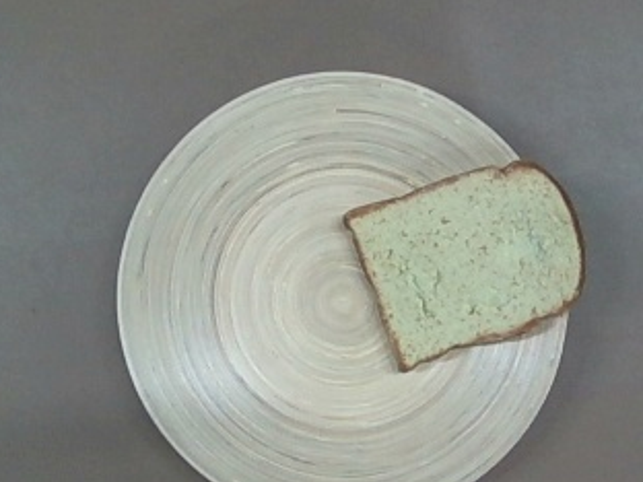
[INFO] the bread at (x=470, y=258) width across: 14 cm
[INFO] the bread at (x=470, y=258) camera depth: 52 cm
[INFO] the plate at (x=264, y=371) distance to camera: 56 cm
